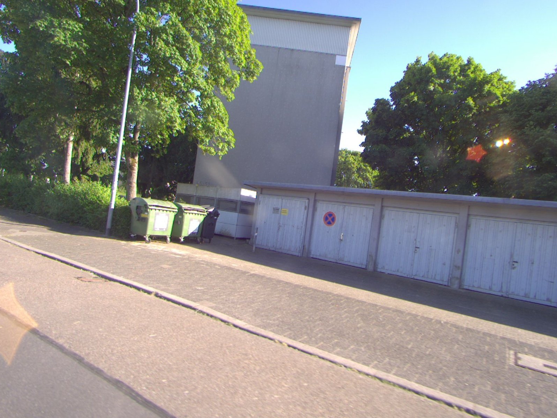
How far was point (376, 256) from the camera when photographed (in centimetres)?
1219

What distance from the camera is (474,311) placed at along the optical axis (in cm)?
770

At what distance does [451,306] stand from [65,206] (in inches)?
559

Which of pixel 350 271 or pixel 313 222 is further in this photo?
pixel 313 222

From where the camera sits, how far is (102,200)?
12.6m

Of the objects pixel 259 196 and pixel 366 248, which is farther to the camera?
pixel 259 196

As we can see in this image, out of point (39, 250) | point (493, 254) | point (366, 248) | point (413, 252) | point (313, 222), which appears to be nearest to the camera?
point (39, 250)

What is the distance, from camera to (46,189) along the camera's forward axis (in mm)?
15244

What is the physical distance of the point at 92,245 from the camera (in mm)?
10419

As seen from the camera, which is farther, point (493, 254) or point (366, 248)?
point (366, 248)

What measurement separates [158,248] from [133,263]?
2552 mm

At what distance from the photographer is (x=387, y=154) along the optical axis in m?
23.1

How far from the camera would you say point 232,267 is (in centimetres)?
912

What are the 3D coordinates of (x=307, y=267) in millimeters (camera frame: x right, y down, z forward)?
(981, 1881, 11407)

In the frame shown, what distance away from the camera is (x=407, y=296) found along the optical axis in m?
8.34

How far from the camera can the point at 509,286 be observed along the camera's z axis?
973 cm

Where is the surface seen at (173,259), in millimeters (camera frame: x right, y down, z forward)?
(-2827, 1314, 9457)

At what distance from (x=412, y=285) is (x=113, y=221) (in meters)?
10.1

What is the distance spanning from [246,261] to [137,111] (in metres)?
6.85

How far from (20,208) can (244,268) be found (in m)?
13.2

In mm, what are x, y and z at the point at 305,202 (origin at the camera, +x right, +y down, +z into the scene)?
(1109, -245, 14037)

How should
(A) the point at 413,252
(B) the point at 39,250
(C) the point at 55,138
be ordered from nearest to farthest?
1. (B) the point at 39,250
2. (A) the point at 413,252
3. (C) the point at 55,138

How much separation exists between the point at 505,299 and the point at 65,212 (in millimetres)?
15926
